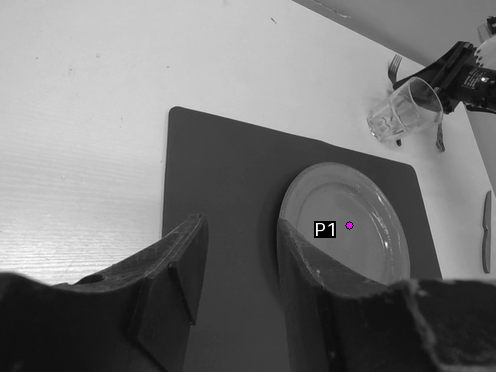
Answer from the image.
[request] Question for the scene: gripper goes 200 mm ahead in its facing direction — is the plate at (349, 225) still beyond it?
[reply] No.
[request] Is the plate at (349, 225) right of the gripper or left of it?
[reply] The plate at (349, 225)? right.
